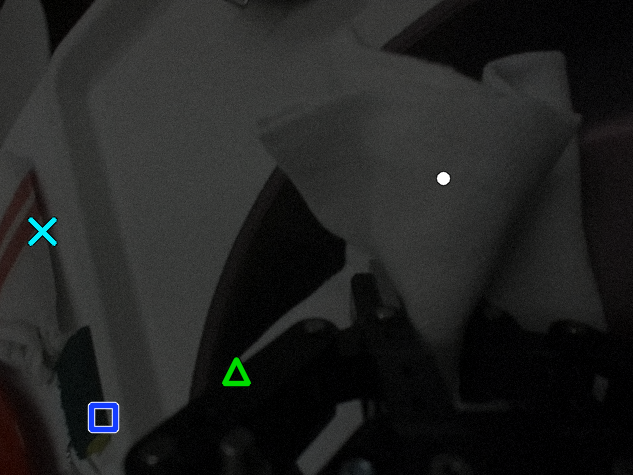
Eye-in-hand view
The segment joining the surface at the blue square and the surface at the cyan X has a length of 14.7 centimetres.
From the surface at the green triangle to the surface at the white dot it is 6.8 centimetres.
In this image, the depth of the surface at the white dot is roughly 12.2 centimetres.
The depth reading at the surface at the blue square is 27.8 centimetres.
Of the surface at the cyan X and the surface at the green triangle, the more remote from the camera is the surface at the cyan X.
